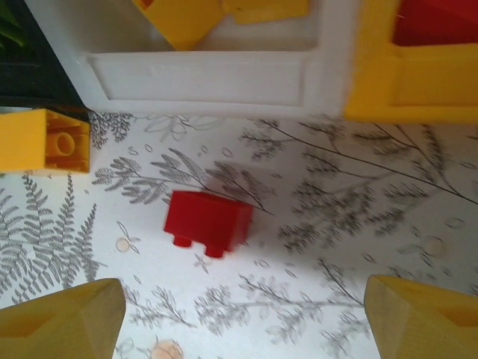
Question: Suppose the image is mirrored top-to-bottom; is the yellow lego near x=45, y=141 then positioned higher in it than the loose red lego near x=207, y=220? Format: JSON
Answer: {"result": "no"}

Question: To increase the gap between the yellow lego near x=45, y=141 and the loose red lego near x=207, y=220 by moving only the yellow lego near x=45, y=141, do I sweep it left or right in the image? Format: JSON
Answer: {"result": "left"}

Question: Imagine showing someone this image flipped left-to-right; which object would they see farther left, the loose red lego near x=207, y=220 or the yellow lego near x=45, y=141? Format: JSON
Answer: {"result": "the loose red lego"}

